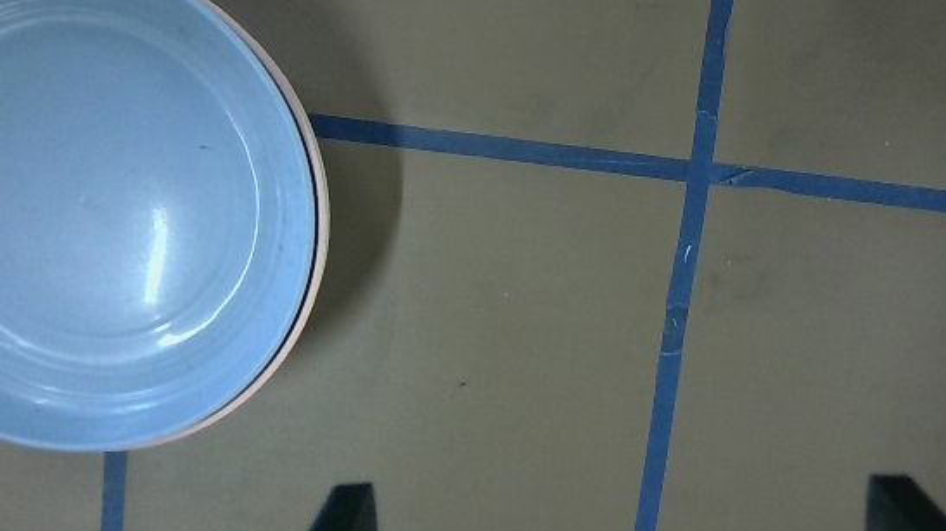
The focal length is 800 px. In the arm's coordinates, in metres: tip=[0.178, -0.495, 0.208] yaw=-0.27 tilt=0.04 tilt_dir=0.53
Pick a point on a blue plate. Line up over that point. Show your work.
Blue plate: pixel (159, 199)
Spot straight below the gripper: (574, 306)
Gap right in the image ≈ -0.178 m
Gap up in the image ≈ 0.052 m
Image right, in the arm's axes = (cos(yaw), sin(yaw)) = (cos(-0.27), sin(-0.27)) = (0.964, -0.267)
Image up, in the arm's axes = (-sin(yaw), cos(yaw)) = (0.267, 0.964)
Move = gap right × image right + gap up × image up = -0.178 × (0.964, -0.267) + 0.052 × (0.267, 0.964) = (-0.158, 0.098) m
Goal = tip + move = (0.178, -0.495) + (-0.158, 0.098) = (0.020, -0.397) m
Length of the move = √((-0.158)² + 0.098²) = 0.186 m
Lined up before the move (within 0.02 m)? 0.186 ≥ 0.02, so no
